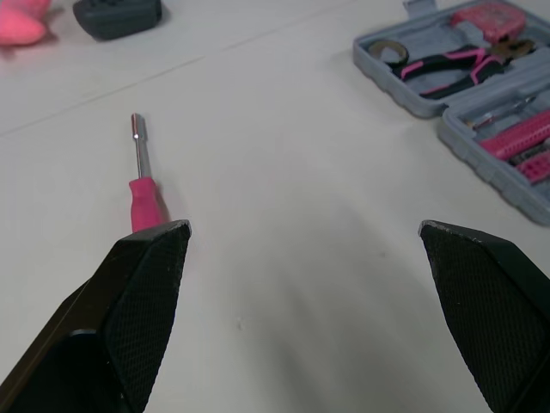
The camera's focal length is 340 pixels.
pixel column 137, row 248 depth (centimeters):
7.2
pixel column 377, row 79 distance from viewpoint (centimeters):
32.5
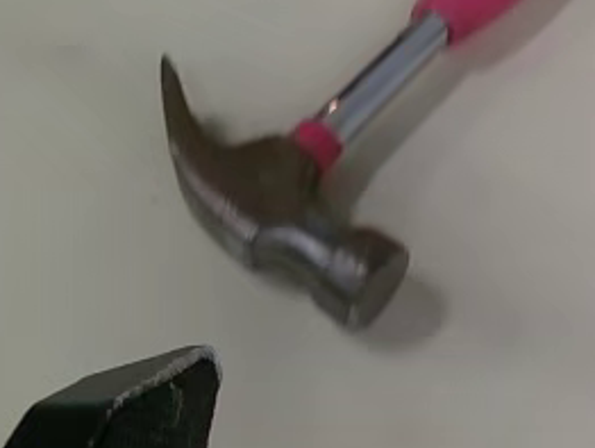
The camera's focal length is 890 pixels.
pixel column 512, row 446 depth (centimeters):
15.9
pixel column 482, row 421 distance from viewpoint (centimeters):
16.2
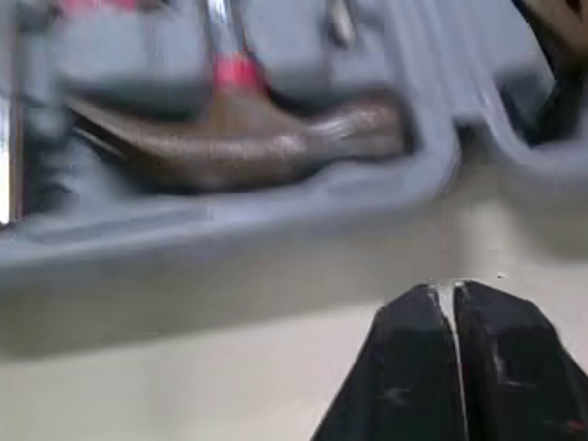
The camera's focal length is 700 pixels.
pixel column 101, row 379 depth (centimeters):
15.1
pixel column 116, row 69 distance from viewpoint (centimeters):
16.6
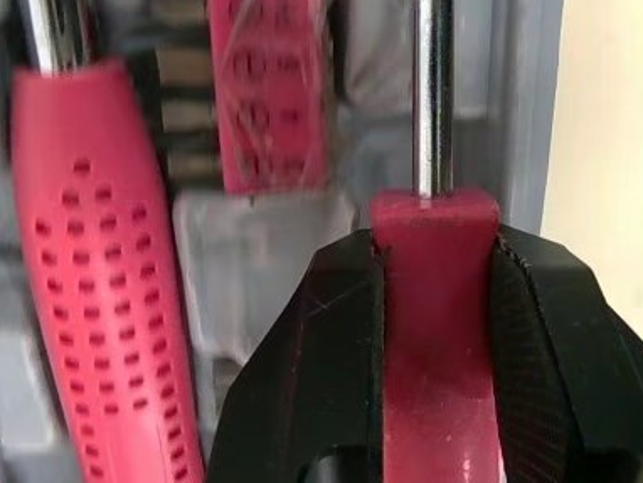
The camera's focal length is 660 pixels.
pixel column 438, row 51 depth (centimeters):
9.0
pixel column 515, row 51 distance from viewpoint (centimeters):
10.2
